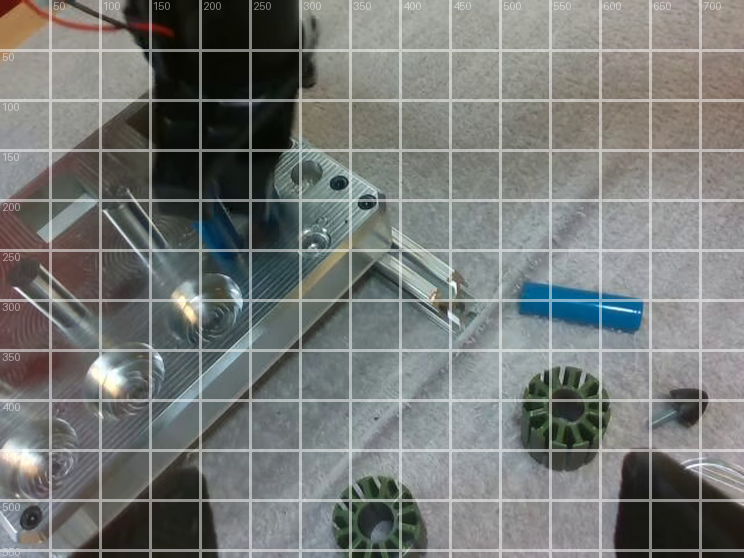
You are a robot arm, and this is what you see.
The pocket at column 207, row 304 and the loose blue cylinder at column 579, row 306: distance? Approx. 19.9 cm.
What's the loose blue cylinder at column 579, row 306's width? Approx. 1.9 cm.
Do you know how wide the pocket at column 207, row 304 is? Approx. 4.0 cm.
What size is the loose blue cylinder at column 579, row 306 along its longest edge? Approx. 6.4 cm.
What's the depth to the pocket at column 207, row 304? Approx. 36.8 cm.
